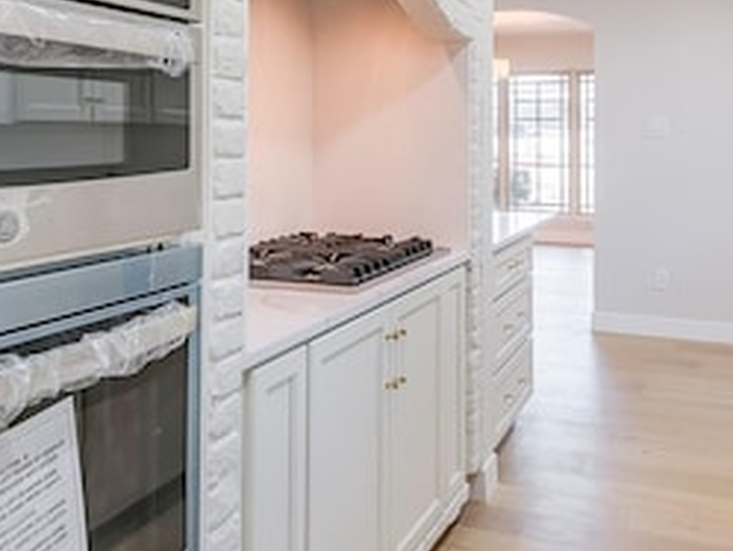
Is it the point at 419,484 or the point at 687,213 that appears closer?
the point at 419,484

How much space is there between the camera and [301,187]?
3.06 meters

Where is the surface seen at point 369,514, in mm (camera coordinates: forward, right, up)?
(2279, 14, -596)

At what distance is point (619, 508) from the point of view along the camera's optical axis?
3.21 m

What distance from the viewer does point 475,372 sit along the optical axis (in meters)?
3.09

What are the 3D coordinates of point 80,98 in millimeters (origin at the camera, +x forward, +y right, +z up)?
(1101, -375, 237)

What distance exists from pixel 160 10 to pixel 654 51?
476 centimetres

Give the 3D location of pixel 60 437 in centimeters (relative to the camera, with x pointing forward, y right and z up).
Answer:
(112, -38, -20)

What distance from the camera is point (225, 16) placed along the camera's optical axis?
1.48m

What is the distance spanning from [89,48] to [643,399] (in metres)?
3.88

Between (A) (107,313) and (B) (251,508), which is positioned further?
(B) (251,508)

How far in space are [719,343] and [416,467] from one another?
352 cm

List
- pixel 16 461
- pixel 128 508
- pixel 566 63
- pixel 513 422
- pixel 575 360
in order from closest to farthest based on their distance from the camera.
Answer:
1. pixel 16 461
2. pixel 128 508
3. pixel 513 422
4. pixel 575 360
5. pixel 566 63

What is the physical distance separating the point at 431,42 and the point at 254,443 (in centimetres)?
171

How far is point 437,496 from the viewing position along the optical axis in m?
2.80

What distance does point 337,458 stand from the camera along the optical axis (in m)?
2.07

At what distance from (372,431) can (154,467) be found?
96 cm

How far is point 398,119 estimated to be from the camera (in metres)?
2.98

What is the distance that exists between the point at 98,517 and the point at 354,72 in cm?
212

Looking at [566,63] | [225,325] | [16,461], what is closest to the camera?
[16,461]

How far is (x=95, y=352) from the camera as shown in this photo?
1.13 meters

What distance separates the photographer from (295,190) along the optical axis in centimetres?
302

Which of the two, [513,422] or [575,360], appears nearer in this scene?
[513,422]
